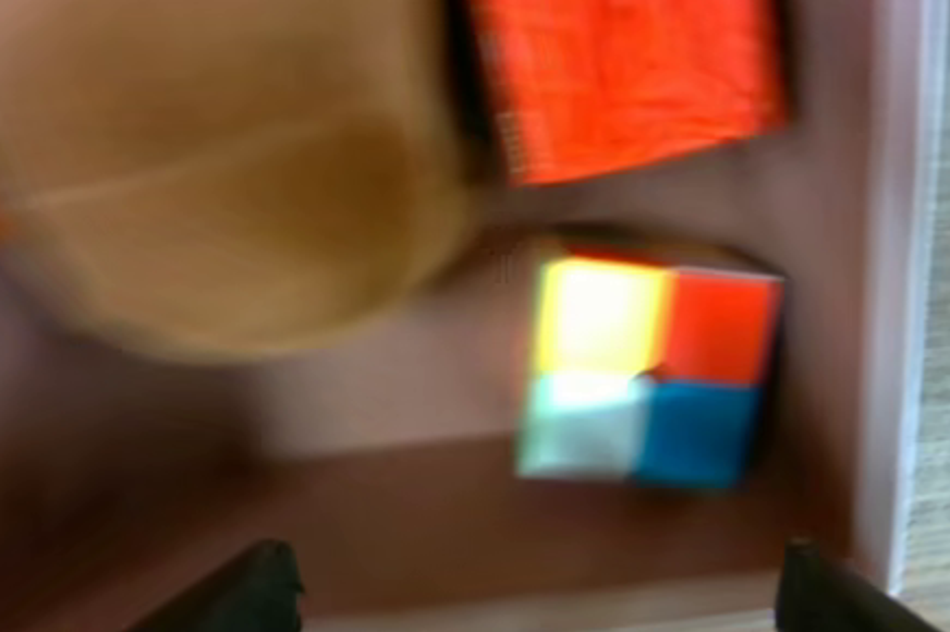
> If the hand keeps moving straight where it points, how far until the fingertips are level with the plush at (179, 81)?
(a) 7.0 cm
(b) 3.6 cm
b
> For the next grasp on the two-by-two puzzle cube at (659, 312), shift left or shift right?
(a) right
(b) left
a
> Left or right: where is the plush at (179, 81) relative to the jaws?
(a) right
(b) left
b
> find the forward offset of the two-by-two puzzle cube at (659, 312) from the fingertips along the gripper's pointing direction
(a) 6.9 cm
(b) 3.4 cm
a
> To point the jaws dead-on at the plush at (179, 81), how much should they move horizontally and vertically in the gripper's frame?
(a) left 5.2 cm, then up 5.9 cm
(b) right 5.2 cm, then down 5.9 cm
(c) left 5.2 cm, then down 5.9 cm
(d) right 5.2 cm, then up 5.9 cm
a
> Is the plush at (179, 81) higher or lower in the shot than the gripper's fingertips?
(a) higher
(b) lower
a
